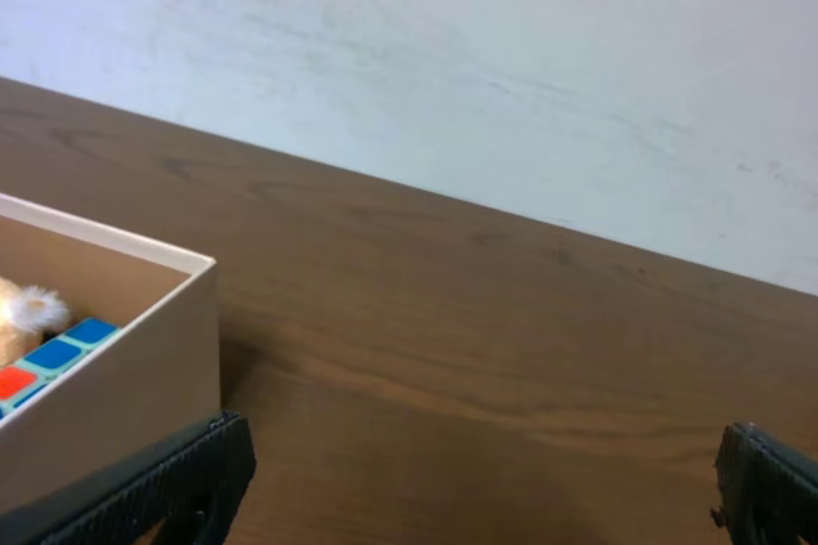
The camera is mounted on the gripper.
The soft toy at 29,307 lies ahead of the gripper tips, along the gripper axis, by 0.13m.
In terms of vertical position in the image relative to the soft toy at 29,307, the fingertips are further down.
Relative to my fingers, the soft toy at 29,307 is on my left.
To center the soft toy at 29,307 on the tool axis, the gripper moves 0.21m left and 0.04m down.
